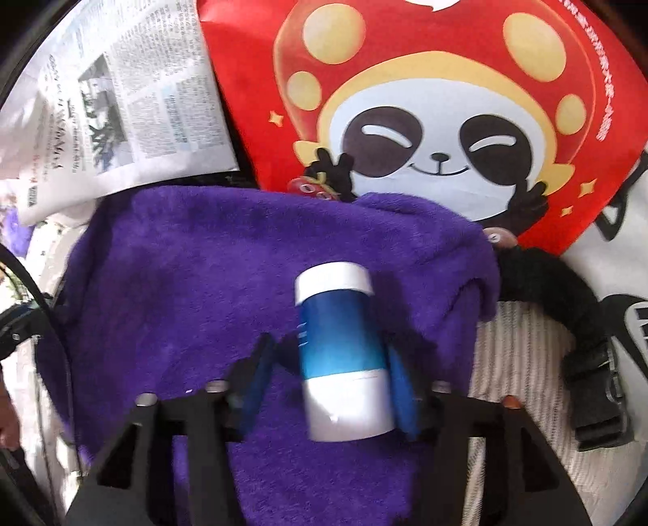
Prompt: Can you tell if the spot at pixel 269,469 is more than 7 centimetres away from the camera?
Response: yep

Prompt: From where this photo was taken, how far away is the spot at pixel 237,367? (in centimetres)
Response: 8.4 centimetres

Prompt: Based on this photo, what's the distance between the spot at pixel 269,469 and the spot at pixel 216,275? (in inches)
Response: 4.8 inches

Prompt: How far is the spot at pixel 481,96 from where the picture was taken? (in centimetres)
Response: 6.5 centimetres

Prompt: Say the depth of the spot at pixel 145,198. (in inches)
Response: 6.4 inches

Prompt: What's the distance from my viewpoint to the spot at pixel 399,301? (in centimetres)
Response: 12.6 centimetres

